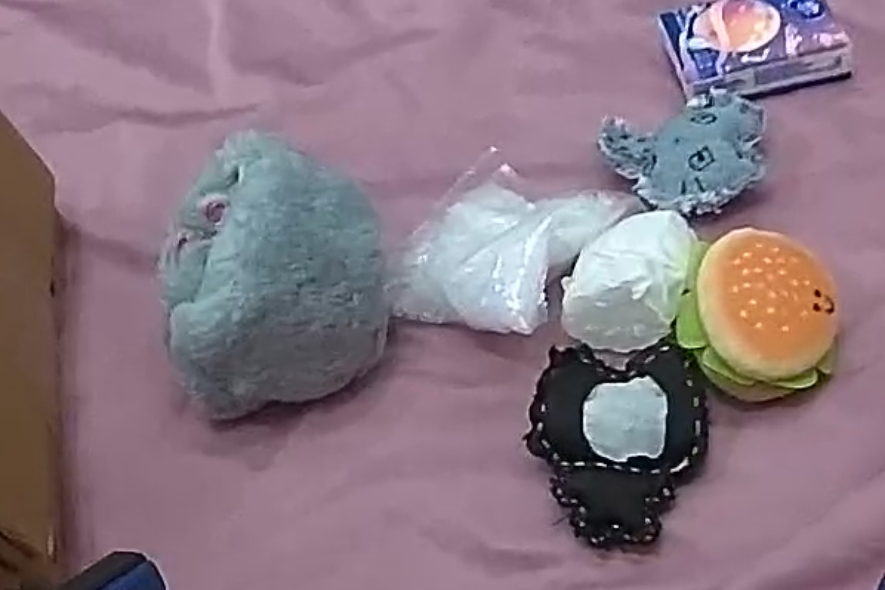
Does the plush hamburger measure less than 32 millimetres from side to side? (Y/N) N
